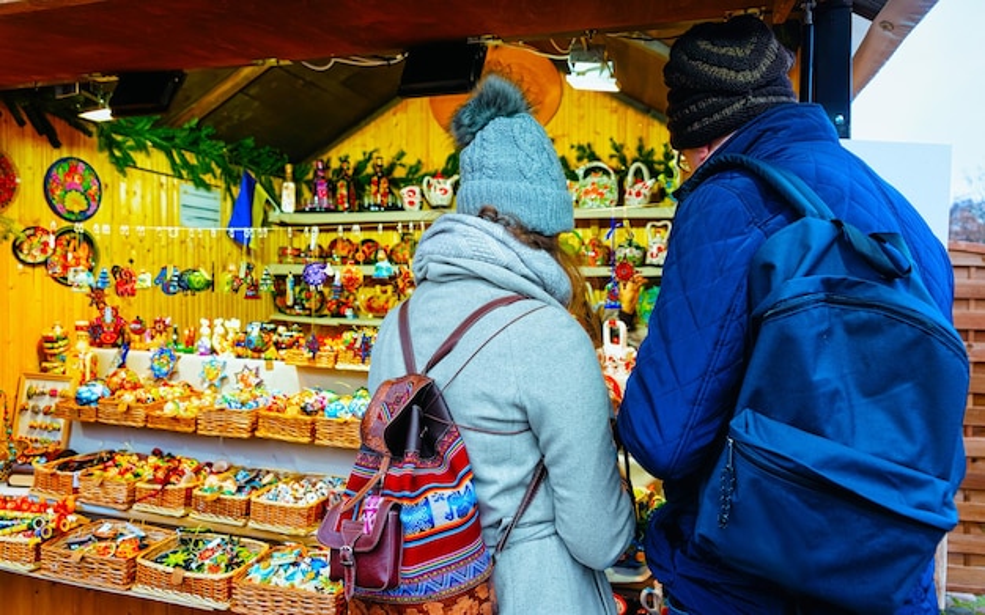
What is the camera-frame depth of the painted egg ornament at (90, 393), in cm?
296.7
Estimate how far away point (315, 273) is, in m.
3.768
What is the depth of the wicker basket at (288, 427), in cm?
261.6
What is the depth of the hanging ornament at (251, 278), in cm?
412.5
